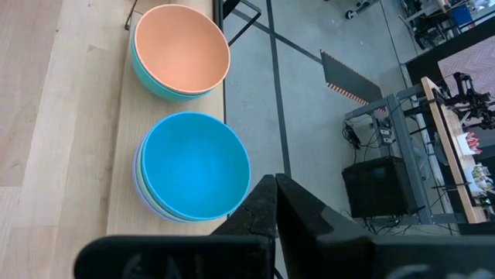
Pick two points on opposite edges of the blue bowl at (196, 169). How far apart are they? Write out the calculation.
Real span: about 14.5 cm
Opposite edges: (196, 112), (196, 219)
Span in pixels = 219 - 112 = 107 px
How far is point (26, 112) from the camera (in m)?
0.352
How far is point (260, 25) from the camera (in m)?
2.208
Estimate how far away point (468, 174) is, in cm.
188.7
